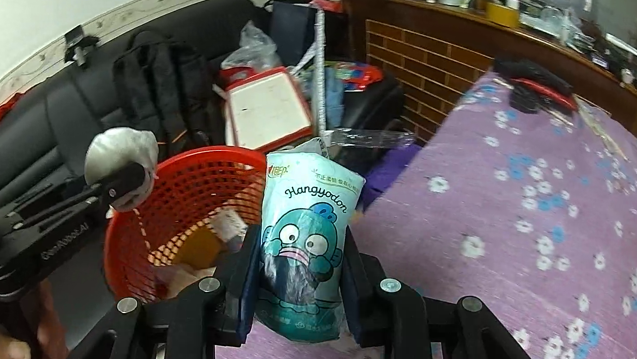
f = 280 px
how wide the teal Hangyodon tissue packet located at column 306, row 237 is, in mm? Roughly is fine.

31

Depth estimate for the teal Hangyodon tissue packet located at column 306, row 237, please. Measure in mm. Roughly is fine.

94

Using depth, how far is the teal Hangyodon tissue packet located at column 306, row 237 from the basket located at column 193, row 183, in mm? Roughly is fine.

263

